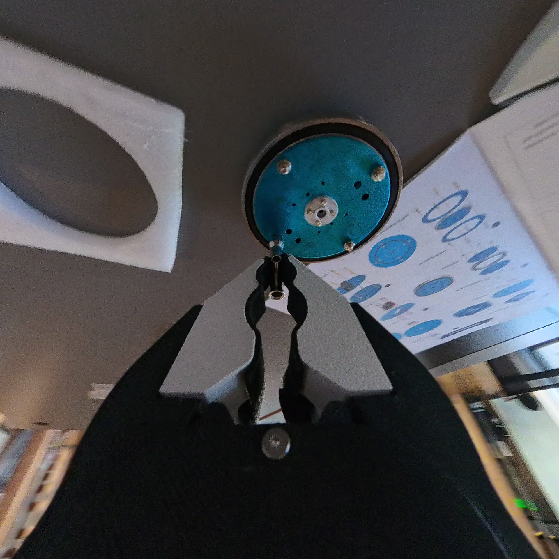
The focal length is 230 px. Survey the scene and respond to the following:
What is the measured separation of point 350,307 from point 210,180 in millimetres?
119

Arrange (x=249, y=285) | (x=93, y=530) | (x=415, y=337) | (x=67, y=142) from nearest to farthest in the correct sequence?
1. (x=93, y=530)
2. (x=249, y=285)
3. (x=67, y=142)
4. (x=415, y=337)

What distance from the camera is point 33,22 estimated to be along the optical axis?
3.81 inches

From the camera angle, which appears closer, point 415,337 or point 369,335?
point 369,335

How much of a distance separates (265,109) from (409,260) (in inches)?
6.79

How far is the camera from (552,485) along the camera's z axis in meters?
2.76

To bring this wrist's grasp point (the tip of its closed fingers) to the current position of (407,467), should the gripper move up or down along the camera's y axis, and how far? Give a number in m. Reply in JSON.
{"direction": "down", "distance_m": 0.050}

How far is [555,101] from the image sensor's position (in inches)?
4.66

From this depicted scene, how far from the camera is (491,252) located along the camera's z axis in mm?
212

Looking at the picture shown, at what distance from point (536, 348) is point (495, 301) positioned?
256.0 centimetres

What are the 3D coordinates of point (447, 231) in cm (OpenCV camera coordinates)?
(13.7, -3.9, 19.1)

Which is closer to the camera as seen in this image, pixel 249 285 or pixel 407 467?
pixel 407 467

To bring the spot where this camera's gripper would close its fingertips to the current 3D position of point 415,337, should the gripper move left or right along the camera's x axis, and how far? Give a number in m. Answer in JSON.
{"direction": "right", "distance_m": 0.197}

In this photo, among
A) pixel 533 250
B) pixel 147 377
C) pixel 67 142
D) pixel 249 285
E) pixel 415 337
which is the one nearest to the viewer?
pixel 147 377

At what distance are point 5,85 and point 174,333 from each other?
13.4cm

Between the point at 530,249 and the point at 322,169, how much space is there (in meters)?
0.22

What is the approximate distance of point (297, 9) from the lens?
98mm

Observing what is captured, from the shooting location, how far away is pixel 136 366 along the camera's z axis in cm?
7.1

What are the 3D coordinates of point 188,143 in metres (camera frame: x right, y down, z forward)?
(-0.052, -0.078, 0.134)

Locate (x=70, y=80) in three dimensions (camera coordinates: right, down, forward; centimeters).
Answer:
(-9.1, -8.7, 10.2)

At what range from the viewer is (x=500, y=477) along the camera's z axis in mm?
3149

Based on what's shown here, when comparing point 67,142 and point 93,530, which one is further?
point 67,142

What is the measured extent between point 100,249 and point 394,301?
0.28m

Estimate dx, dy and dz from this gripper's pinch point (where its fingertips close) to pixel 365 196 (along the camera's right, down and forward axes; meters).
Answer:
(0.052, -0.036, -0.015)

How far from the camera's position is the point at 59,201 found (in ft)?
0.51

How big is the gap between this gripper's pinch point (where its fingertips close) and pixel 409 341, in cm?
29.3

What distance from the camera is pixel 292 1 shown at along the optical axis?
0.316 ft
